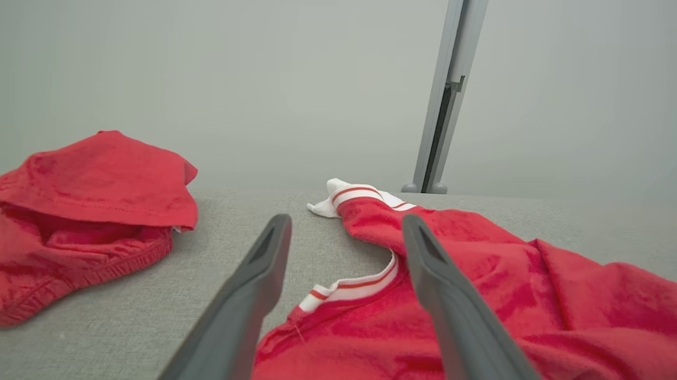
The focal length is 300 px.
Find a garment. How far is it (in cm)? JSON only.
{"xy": [77, 214], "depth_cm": 20.7}
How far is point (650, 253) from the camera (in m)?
0.328
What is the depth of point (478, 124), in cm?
68.5
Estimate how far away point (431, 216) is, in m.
0.321
